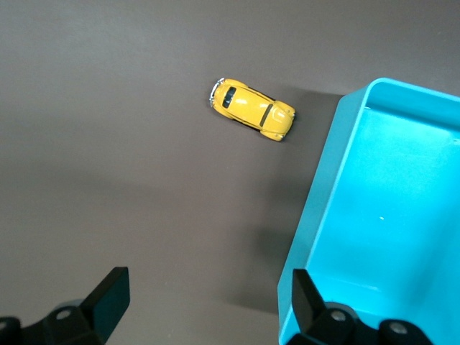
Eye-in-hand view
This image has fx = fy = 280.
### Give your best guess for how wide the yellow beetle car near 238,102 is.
4.2 centimeters

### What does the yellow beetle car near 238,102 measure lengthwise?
My estimate is 11.1 centimeters.

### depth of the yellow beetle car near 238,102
The yellow beetle car near 238,102 sits about 33.6 centimeters away.

